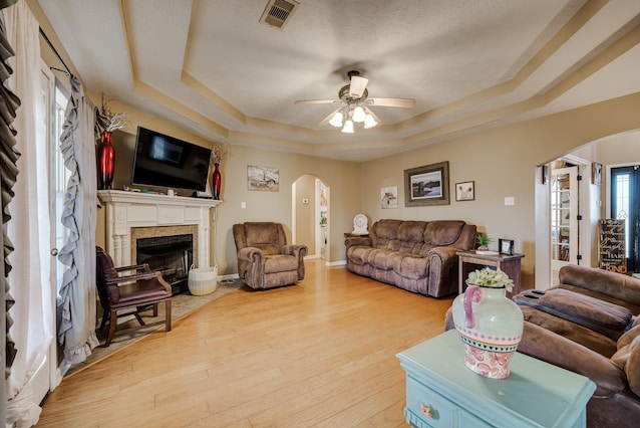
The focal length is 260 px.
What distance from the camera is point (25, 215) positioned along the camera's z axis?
117 cm

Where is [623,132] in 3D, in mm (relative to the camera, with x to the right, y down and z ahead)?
(3130, -844, 2693)

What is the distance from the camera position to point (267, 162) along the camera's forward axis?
16.4 ft

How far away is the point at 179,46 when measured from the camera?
2.13 m

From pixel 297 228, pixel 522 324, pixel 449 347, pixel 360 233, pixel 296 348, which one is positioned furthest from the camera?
pixel 297 228

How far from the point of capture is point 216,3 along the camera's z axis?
1813 mm

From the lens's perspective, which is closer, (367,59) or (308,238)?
(367,59)

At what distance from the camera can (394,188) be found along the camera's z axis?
5.43m

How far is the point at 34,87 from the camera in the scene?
4.20 ft

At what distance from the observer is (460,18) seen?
77.0 inches

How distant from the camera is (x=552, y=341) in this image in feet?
3.63

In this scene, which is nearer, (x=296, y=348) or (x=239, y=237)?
(x=296, y=348)

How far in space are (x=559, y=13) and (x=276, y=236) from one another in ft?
14.0

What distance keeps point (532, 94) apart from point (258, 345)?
3.94 metres

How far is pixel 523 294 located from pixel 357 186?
173 inches

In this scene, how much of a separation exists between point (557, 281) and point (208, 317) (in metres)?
5.68

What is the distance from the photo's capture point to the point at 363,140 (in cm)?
489

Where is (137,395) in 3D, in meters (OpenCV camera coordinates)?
(-1.19, 1.18, 1.70)

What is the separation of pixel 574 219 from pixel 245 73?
6101mm

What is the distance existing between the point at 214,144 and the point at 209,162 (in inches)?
25.4

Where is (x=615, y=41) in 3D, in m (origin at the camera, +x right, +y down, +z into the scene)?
(2.28, -1.33, 2.02)

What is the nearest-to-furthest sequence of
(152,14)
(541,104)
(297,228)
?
(152,14) < (541,104) < (297,228)

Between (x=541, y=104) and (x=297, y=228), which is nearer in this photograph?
(x=541, y=104)
